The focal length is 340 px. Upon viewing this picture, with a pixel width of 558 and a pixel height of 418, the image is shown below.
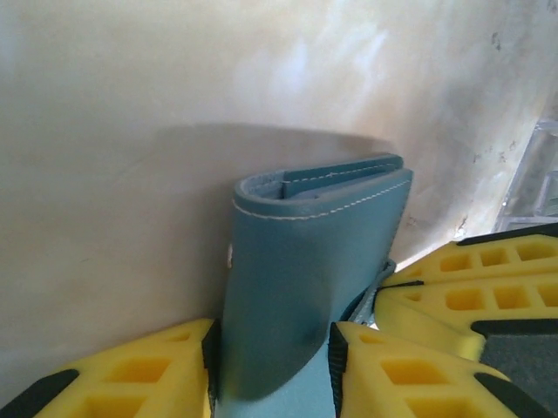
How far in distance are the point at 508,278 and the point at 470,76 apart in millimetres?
82

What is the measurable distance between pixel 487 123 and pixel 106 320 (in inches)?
7.04

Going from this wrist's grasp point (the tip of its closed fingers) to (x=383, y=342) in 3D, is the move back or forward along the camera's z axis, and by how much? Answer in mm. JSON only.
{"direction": "back", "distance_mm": 18}

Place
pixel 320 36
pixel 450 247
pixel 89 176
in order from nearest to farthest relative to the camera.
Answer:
pixel 89 176 < pixel 320 36 < pixel 450 247

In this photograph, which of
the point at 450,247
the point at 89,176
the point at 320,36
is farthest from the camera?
the point at 450,247

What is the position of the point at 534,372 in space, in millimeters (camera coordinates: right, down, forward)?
(66, 41, 86)

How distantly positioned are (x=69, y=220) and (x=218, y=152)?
0.033 m

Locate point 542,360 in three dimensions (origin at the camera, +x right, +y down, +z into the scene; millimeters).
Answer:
(67, 37, 84)

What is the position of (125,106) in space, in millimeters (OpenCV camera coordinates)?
(-27, -19, 62)

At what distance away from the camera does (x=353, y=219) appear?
83 mm

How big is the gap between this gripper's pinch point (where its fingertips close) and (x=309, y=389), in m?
0.022

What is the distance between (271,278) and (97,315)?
0.038m

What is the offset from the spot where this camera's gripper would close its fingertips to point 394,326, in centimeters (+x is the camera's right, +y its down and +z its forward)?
(4.1, 0.5, 2.3)

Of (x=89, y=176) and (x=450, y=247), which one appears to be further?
(x=450, y=247)

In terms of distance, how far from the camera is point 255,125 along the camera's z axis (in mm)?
81

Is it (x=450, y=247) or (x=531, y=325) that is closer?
(x=531, y=325)

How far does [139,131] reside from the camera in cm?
6.5

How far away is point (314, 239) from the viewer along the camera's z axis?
7.2 cm

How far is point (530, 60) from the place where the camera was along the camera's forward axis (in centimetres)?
16.8

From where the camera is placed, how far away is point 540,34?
16.4 centimetres

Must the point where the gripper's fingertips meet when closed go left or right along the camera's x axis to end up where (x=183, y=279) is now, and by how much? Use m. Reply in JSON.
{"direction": "left", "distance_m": 0.023}

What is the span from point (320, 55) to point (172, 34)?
39 mm

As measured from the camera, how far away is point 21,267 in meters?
0.060

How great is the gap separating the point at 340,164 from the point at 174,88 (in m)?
0.049

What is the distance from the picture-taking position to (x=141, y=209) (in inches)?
2.78

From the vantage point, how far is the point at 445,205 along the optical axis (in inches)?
6.58
